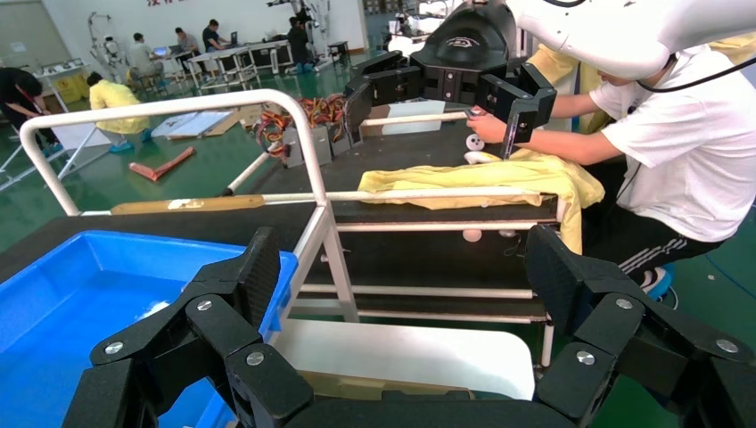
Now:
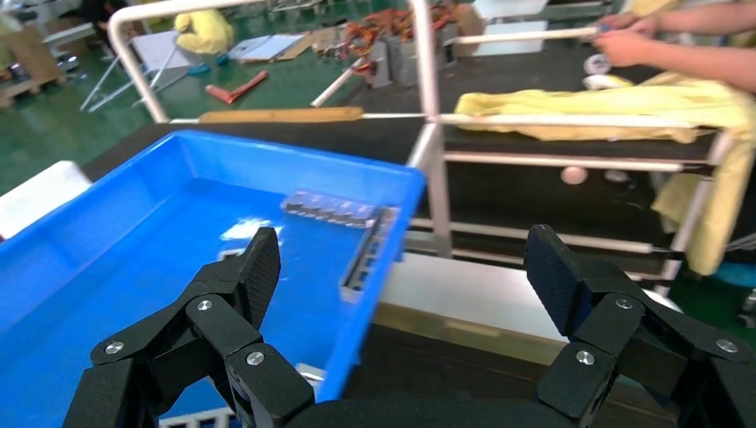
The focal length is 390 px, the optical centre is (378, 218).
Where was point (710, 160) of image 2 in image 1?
[557, 219]
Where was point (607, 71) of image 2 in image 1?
[482, 148]
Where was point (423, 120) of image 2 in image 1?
[315, 205]
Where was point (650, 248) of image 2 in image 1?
[533, 293]
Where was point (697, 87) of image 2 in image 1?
[541, 162]
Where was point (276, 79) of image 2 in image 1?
[204, 154]
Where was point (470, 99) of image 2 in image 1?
[370, 176]
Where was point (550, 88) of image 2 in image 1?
[437, 164]
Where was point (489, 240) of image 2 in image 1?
[402, 299]
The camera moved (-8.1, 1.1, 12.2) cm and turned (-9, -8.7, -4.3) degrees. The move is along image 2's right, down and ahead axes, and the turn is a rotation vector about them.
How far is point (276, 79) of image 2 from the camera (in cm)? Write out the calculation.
Match in image 1: (204, 154)
Lens distortion: small
With the camera's turn undone = (204, 154) rotated by (9, 8.7, 4.3) degrees = (273, 83)
Shift in y = 83 - 79 = 4 px, too small to triangulate
Depth ≈ 414.3 cm
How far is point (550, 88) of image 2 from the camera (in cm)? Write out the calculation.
Match in image 1: (437, 164)
Lens distortion: small
With the camera's turn undone = (437, 164) rotated by (9, 8.7, 4.3) degrees = (509, 104)
Shift in x = 509 - 550 = -41 px
Pixels from centre = 509 - 378 = 131 px
Depth = (focal length × move right - pixels from centre × move ahead) / shift = (390 × (-8.1) - 131 × 12.2) / (-41) = (-3159 - 1598.2) / (-41) = -4757.2 / (-41) = 116.0 cm
